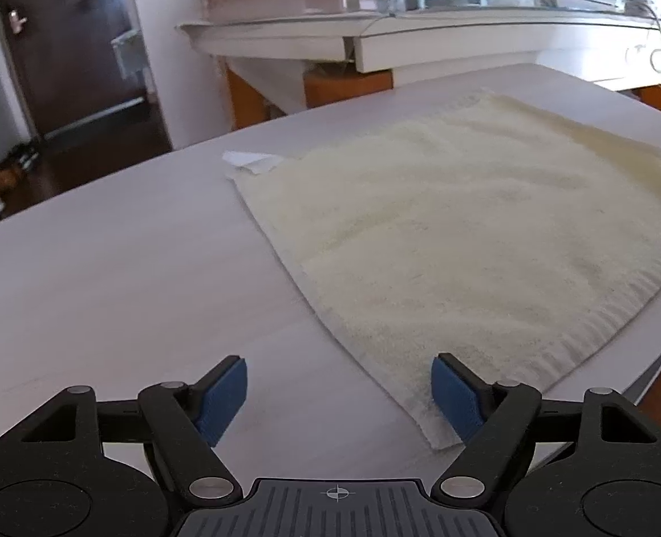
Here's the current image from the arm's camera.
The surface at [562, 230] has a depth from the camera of 0.227 metres.
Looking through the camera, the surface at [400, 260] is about 0.223 metres away.
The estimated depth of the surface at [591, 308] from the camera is 0.178 metres.
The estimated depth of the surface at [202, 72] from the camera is 1.679 metres.
